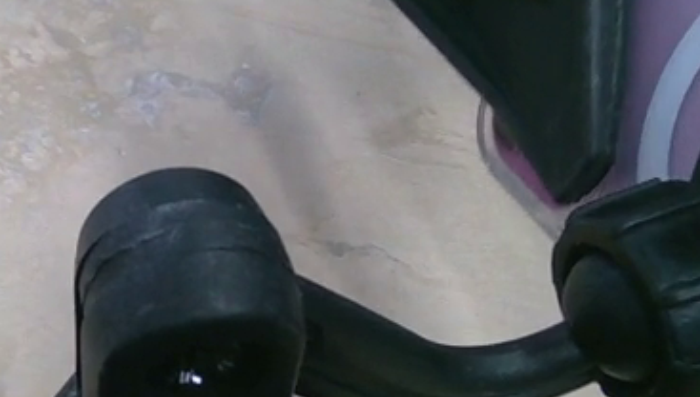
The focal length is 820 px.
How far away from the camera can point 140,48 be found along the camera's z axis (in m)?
0.33

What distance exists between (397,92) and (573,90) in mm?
194

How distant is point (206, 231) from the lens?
6.7cm

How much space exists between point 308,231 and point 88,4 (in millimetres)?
152

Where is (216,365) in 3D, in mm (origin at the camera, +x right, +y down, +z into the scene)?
(-11, 13, 64)

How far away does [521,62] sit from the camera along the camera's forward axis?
161mm

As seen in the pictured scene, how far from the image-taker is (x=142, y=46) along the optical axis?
12.94 inches

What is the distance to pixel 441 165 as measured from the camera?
31.4 cm

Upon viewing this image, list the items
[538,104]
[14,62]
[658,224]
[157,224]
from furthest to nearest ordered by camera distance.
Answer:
1. [14,62]
2. [538,104]
3. [658,224]
4. [157,224]

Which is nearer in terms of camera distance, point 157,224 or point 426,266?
point 157,224

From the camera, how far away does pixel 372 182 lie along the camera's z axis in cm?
30.0

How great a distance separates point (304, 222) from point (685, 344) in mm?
197

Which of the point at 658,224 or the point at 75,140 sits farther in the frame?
the point at 75,140

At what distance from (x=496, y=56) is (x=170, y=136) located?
6.24 inches

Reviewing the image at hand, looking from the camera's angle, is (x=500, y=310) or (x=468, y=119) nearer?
(x=500, y=310)

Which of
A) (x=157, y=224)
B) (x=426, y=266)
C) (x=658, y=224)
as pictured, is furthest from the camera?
(x=426, y=266)

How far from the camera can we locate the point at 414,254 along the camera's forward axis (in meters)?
0.28

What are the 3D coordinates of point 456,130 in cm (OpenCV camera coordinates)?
(4.0, -2.6, 32.9)

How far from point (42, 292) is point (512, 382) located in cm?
17.9

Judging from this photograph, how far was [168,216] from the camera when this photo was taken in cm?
6.7

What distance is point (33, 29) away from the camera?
0.32 m

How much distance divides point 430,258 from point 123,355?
0.727ft

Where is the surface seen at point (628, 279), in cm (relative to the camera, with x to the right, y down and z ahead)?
(3.0, 0.9, 9.5)
